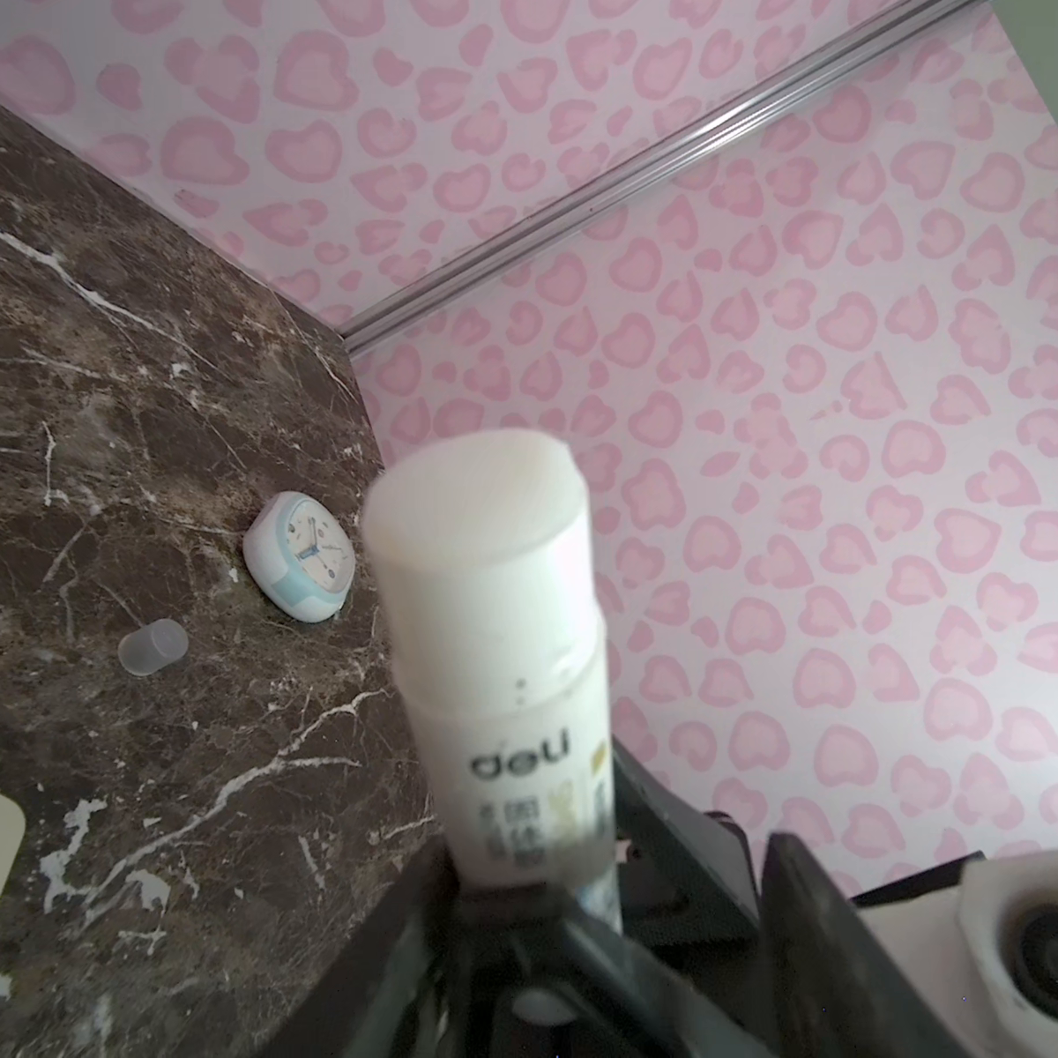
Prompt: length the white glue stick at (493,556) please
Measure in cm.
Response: 6

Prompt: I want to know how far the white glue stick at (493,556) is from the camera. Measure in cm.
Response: 6

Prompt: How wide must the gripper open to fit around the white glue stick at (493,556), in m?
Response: 0.02

